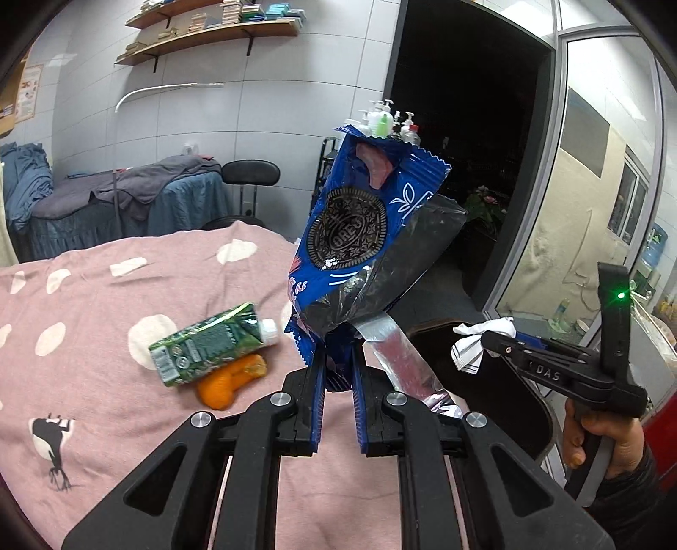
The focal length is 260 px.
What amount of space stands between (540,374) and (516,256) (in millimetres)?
1588

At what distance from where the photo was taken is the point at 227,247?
378 millimetres

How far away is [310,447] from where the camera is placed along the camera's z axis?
0.205 ft

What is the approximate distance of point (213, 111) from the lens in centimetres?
106.8

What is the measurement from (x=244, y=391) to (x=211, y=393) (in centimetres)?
3.5

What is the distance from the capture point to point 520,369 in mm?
150

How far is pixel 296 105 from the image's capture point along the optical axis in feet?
3.498

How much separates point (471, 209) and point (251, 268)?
2029 millimetres

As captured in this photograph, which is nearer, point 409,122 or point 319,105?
point 409,122

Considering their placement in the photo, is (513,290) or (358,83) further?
(513,290)

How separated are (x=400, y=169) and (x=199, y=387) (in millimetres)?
261

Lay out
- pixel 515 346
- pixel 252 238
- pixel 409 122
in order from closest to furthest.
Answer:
pixel 515 346
pixel 252 238
pixel 409 122

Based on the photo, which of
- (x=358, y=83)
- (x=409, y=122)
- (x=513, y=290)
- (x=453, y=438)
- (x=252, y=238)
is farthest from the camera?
(x=513, y=290)

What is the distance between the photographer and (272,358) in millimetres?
261

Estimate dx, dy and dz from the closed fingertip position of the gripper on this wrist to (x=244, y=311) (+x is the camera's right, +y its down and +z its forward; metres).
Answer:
(-0.091, -0.008, 0.106)

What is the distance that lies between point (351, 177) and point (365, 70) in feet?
4.331

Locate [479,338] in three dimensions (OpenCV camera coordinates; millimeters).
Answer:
(137, 54, 224)

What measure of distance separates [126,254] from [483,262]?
2.082m

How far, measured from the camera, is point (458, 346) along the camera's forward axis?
229 millimetres

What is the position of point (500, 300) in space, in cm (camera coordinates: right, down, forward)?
(109.7, 11.4, 153.1)

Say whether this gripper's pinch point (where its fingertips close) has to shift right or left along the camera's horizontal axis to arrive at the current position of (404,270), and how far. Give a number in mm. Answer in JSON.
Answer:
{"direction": "right", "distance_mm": 24}

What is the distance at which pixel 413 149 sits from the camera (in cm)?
8.8

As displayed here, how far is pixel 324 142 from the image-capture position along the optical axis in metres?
0.758

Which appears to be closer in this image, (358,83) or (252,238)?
(252,238)

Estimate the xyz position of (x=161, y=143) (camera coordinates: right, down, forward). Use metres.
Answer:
(-1.095, -0.864, 1.141)

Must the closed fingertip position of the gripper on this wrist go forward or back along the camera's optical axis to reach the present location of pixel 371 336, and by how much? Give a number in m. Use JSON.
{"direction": "back", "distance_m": 0.038}

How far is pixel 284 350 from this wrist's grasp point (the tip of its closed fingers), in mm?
149
